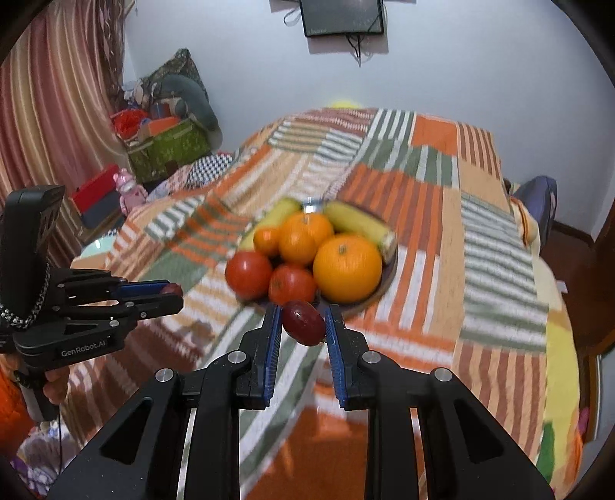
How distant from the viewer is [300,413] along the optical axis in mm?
159

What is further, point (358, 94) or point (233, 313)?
point (358, 94)

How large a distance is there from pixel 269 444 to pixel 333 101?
1.398m

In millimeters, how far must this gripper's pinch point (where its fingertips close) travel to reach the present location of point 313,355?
84

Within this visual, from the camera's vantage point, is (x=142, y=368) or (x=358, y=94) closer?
(x=142, y=368)

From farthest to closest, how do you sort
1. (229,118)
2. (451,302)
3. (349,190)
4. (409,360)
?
(229,118), (349,190), (451,302), (409,360)

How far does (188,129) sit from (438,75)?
1.526 m

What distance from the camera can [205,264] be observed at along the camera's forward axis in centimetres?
30.9

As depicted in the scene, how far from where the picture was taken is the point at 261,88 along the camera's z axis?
1158 millimetres

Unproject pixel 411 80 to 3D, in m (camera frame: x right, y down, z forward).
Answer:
(0.565, -0.879, 0.862)

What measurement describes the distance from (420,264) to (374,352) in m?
0.202

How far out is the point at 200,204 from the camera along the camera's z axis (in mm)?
356

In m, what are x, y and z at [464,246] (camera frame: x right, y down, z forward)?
(0.212, -0.010, 0.254)

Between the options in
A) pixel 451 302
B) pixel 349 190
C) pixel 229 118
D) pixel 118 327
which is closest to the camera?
pixel 118 327

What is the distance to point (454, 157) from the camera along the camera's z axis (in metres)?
0.397

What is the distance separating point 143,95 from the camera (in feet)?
3.647

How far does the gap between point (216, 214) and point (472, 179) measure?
48.2 centimetres

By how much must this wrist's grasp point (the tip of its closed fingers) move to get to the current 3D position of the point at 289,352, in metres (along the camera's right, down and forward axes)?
(-0.011, 0.051, 0.071)

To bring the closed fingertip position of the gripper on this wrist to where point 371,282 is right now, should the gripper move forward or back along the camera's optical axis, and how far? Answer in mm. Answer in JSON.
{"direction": "forward", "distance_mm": 79}

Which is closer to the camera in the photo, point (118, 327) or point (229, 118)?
point (118, 327)

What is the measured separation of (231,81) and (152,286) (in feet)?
4.979

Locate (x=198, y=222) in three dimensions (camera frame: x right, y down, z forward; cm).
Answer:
(-16.5, -5.2, 35.9)

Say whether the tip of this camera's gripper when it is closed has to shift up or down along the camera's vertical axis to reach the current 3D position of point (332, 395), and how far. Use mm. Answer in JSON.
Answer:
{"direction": "down", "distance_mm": 76}

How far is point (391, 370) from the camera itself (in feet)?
0.223

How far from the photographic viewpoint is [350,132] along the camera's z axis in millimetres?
479

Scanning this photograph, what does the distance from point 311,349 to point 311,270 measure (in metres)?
0.076

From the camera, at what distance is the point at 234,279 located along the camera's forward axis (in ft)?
0.734
